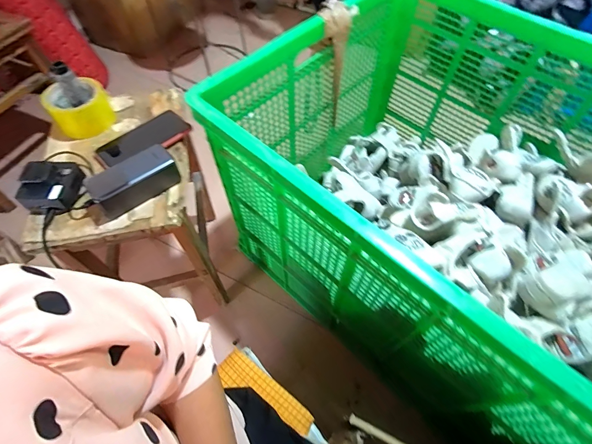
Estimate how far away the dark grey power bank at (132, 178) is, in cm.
51.9
